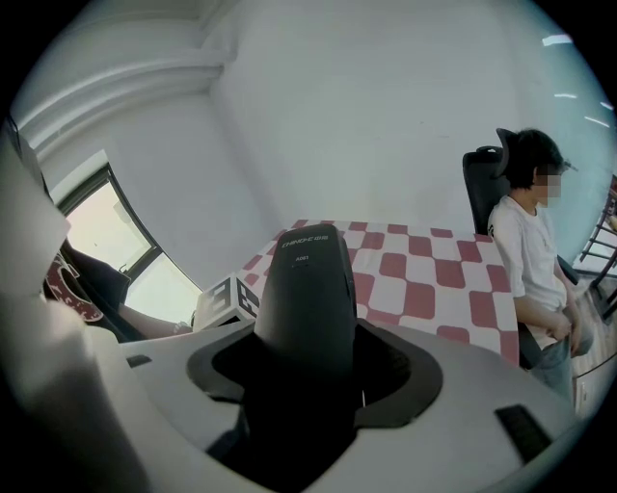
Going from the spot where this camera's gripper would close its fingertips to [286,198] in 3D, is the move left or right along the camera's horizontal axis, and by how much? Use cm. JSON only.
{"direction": "left", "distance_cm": 21.7}

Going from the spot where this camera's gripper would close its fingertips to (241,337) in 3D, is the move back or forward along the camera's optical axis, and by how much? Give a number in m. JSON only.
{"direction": "back", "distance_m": 0.036}

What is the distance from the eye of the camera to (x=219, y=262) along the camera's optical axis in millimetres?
1253

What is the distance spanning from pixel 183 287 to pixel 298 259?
2.348m

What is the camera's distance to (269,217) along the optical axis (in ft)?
5.362

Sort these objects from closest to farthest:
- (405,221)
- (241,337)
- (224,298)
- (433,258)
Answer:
(241,337)
(224,298)
(433,258)
(405,221)

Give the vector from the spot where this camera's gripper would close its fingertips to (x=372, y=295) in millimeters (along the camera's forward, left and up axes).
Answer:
(192, -144, -54)

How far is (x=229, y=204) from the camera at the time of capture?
1287 mm

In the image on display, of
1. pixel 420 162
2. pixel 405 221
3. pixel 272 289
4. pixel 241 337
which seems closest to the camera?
pixel 241 337

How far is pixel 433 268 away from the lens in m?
0.289

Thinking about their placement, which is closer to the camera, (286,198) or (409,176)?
(409,176)

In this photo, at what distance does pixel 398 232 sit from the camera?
419mm

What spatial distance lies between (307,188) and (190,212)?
3.269 feet

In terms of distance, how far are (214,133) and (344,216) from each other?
1441 millimetres

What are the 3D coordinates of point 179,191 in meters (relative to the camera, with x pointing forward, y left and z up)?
(0.889, 1.044, 0.447)

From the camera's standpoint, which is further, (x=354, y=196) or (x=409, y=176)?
(x=354, y=196)

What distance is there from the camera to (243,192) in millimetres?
1389

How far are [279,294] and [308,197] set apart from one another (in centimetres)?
120.6

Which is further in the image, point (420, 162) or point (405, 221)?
point (405, 221)

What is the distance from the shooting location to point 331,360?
60 mm

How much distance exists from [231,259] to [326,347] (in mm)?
1529

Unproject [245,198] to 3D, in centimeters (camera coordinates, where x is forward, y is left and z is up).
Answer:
(142.0, 68.7, 50.8)

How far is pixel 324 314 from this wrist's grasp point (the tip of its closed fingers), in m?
0.039

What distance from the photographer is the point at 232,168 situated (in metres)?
1.249

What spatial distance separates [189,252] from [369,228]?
1.333 meters

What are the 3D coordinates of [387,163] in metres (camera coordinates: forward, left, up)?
(0.752, -0.463, 0.508)

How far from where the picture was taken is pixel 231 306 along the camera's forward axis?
12.3cm
